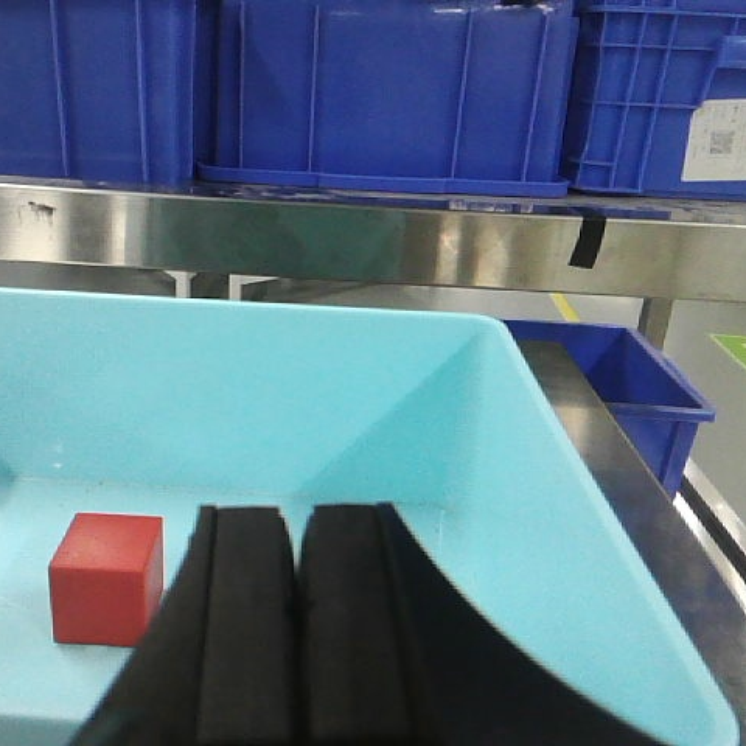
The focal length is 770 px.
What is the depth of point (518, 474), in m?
0.288
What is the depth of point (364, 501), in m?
0.386
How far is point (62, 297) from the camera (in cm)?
35.6
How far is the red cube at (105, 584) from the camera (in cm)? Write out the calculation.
Real size ≈ 4.8 cm
Opposite edges: (102, 646), (110, 513)
Size in the image = √((110 − 102)² + (646 − 513)²) = 133 px
Distance from the camera = focal length × real size / size in the image = 770 × 4.8 / 133 = 27.8 cm
